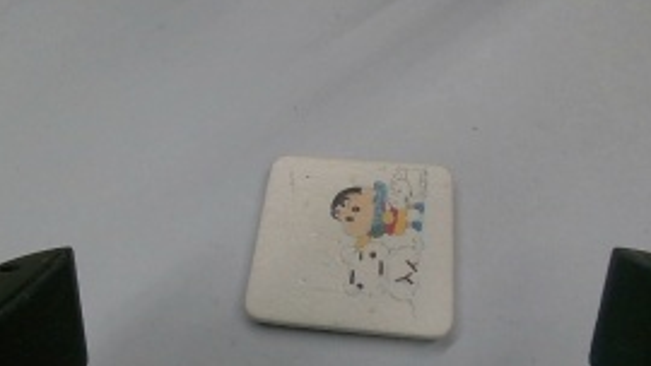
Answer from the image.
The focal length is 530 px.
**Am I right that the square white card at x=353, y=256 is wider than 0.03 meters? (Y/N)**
Y

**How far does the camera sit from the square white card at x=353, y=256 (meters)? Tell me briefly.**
About 0.160 meters from the camera.

